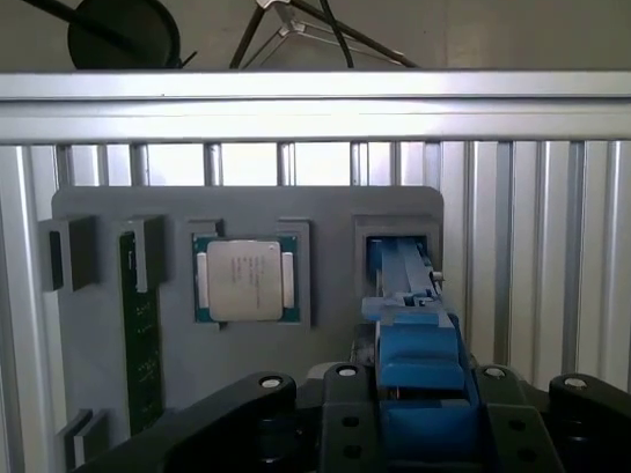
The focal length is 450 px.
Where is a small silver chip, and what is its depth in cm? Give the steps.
Position in the image: (243, 267)
Edge pixels: (243, 241), (245, 320)
Span in the image = sqrt((245 - 243)^2 + (320 - 241)^2) = 79 px
Physical span ≈ 4.1 cm
Distance from the camera = focal length * physical span / span in the image = 450 * 4.1 / 79 = 23.4 cm
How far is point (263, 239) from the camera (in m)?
0.227
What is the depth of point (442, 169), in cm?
24.8
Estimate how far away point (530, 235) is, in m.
0.253
